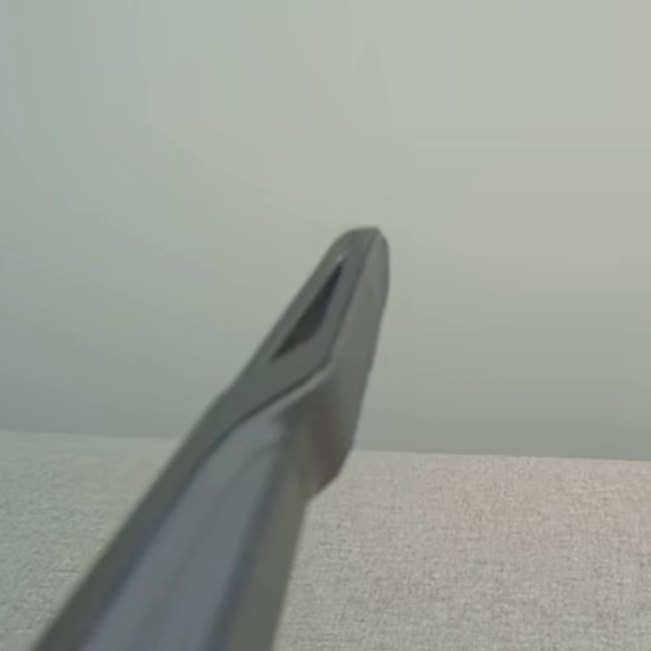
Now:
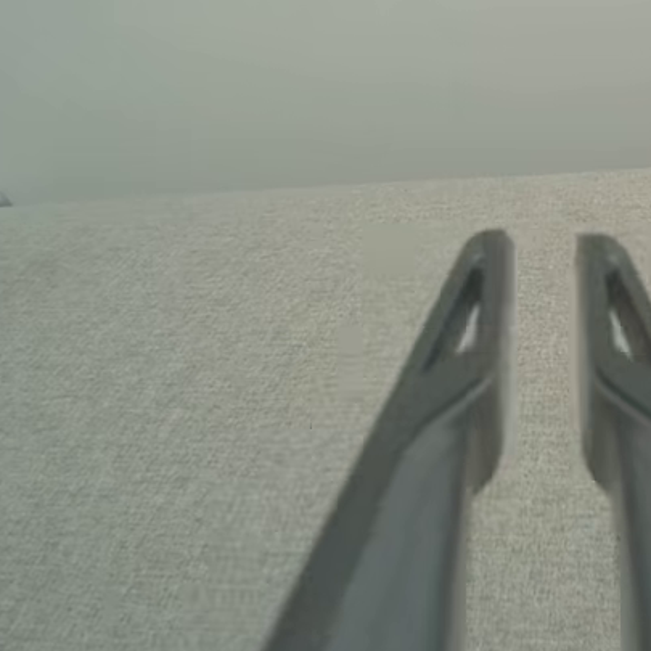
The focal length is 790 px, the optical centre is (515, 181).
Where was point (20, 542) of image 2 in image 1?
out of view
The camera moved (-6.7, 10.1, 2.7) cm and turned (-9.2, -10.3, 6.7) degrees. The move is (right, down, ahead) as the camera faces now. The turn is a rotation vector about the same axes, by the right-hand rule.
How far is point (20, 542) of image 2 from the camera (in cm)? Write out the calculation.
Same point in image 1: out of view, so can't triangulate
Depth ≈ 26.0 cm
